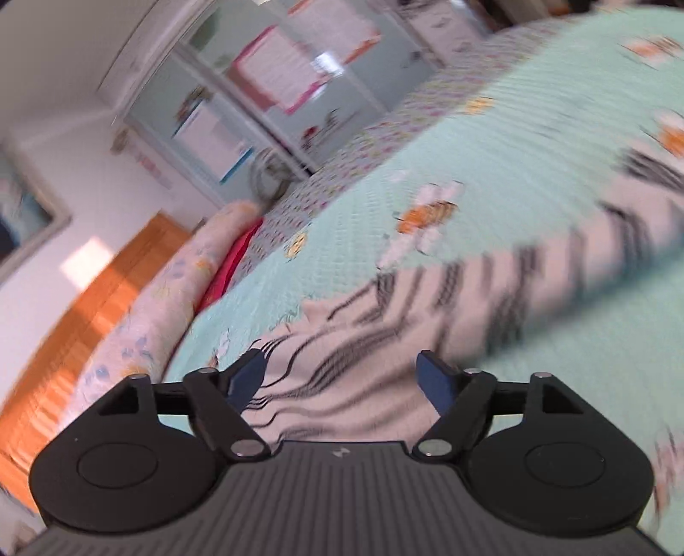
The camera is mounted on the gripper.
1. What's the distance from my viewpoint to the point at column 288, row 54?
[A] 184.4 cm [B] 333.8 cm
A
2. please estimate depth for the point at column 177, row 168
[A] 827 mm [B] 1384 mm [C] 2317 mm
C
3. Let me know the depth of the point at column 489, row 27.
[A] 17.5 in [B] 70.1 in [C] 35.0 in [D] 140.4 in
B
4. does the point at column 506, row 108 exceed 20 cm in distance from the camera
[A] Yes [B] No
A
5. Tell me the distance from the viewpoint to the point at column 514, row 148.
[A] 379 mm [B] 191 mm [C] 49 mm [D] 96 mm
A
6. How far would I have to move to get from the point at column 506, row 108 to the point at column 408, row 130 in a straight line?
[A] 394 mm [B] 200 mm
A
